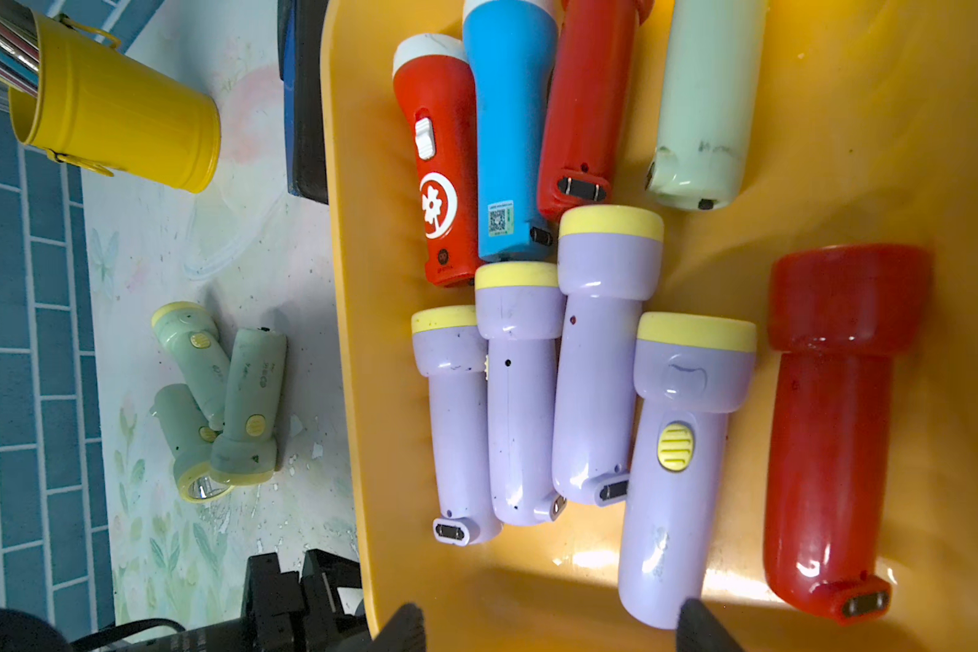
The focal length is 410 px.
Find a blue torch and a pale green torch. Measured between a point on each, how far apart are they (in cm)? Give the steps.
Blue torch: at (510, 127), depth ≈ 20.9 cm
Pale green torch: at (704, 96), depth ≈ 15.7 cm
Offset in the image plane ≈ 7.9 cm
Depth offset = 20.9 - 15.7 = 5.2 cm
Distance = sqrt(offset in the image plane^2 + depth offset^2) = sqrt(7.9^2 + 5.2^2) = 9.5 cm
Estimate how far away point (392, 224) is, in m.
0.24
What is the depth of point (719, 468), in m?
0.17
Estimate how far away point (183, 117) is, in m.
0.39
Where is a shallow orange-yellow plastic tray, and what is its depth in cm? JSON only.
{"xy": [900, 127], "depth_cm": 15.3}
